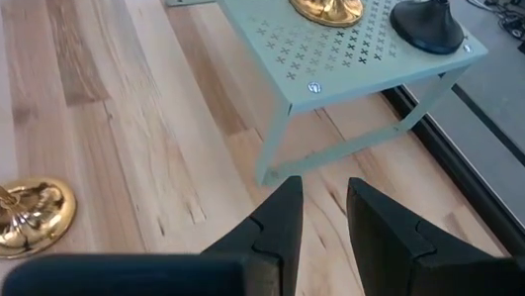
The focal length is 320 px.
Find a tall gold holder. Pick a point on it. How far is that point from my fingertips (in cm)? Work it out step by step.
Where the fingertips would meet: pixel (326, 190), depth ≈ 10.9 cm
Tall gold holder: pixel (28, 212), depth ≈ 24.6 cm
Forward = object depth − fingertip depth = 24.6 − 10.9 = 13.7 cm
Right of the fingertips ≈ -21.7 cm
Down from the fingertips ≈ 4.1 cm
Straight-line distance = √(forward² + right² + down²) = √(13.7² + (-21.7)² + 4.1²) = 26.0 cm
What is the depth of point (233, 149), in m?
0.333
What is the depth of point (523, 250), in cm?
32.6
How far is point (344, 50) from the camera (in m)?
0.247
